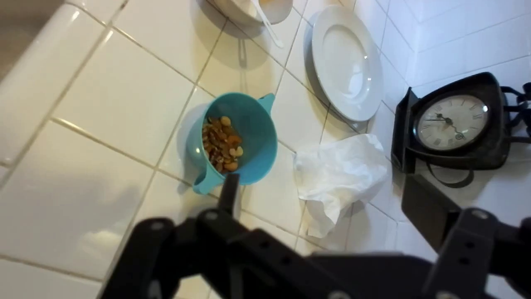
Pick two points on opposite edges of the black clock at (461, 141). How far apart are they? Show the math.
True span ~ 20.9 cm
Edges: (461, 79), (461, 186)
Apparent span = 186 - 79 = 107 px
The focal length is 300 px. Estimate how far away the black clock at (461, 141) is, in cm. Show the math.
Distance from the camera = focal length * true span / apparent span = 300 * 20.9 / 107 = 58.6 cm
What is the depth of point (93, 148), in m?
0.281
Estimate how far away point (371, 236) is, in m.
0.548
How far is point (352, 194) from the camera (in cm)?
45.5
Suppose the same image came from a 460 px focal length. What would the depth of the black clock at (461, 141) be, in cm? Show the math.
Distance from the camera = focal length * true span / apparent span = 460 * 20.9 / 107 = 89.9 cm
